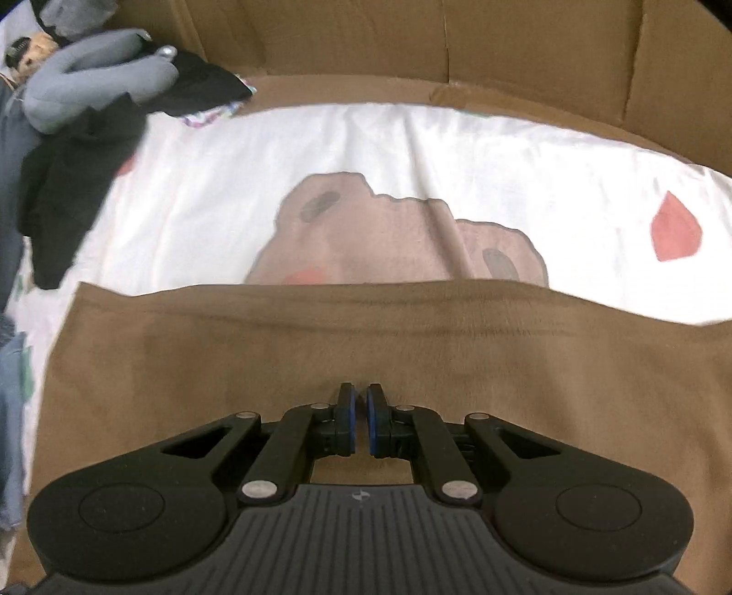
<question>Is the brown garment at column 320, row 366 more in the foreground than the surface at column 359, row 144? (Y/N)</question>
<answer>Y</answer>
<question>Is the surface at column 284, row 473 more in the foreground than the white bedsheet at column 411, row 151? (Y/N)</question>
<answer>Y</answer>
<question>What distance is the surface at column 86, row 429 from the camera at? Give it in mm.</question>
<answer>183 mm</answer>
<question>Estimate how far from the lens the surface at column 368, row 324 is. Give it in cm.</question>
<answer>18.5 cm</answer>
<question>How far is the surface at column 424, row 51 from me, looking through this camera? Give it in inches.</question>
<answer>11.7 in</answer>
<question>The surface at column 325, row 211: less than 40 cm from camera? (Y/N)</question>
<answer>Y</answer>
